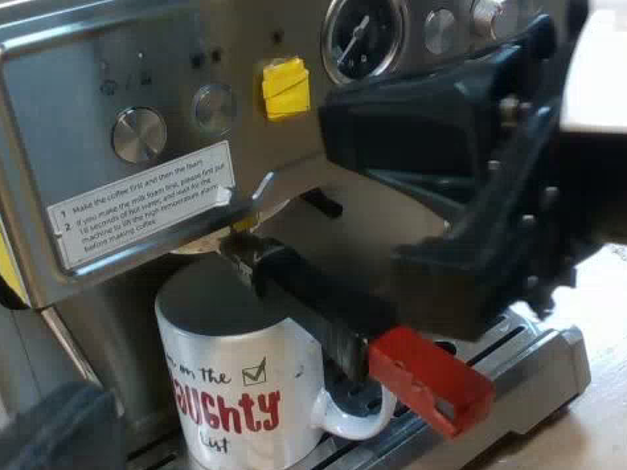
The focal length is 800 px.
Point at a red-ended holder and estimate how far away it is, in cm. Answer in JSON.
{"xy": [431, 381], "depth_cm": 28.6}
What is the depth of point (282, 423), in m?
0.42
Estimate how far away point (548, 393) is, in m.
0.51
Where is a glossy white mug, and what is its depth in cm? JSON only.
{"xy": [255, 404], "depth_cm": 41.1}
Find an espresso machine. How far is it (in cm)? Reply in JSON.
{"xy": [111, 134], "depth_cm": 27.0}
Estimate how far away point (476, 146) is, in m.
0.22
